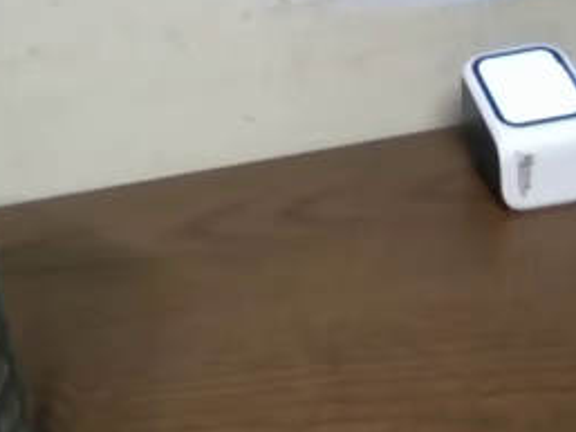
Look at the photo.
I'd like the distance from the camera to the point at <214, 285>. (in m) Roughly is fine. 0.55 m
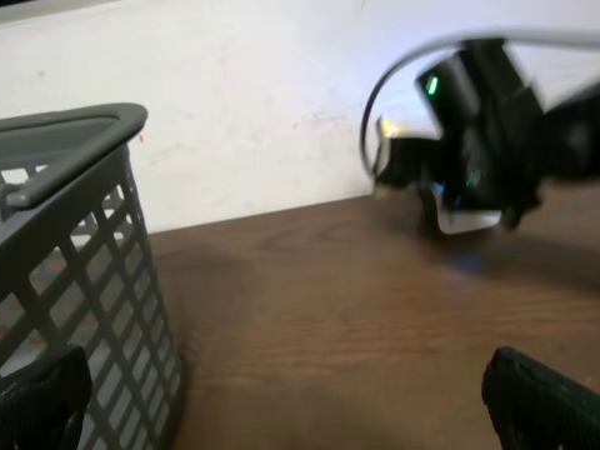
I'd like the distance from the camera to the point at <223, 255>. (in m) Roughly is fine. 0.61 m
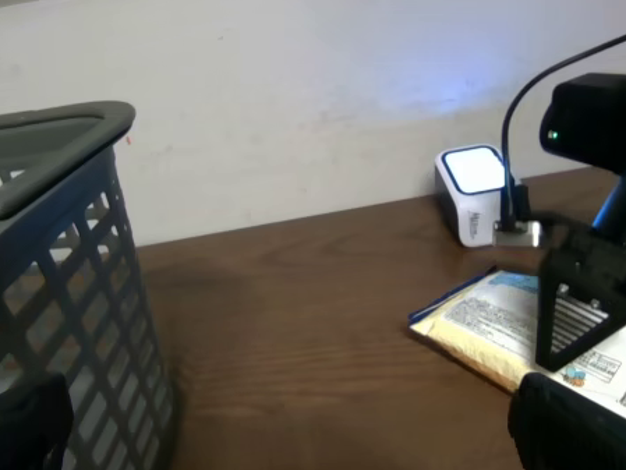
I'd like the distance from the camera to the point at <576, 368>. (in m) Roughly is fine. 0.36 m
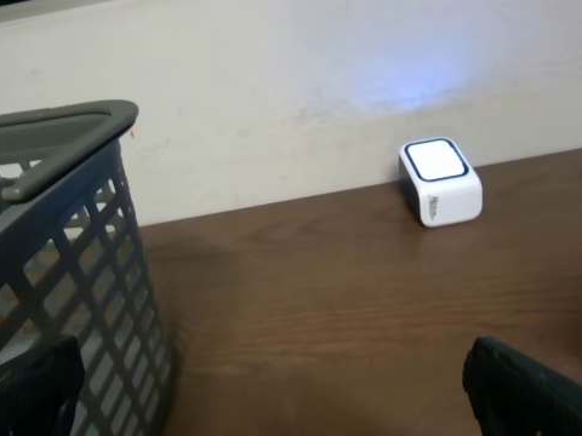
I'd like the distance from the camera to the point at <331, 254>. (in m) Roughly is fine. 0.55 m
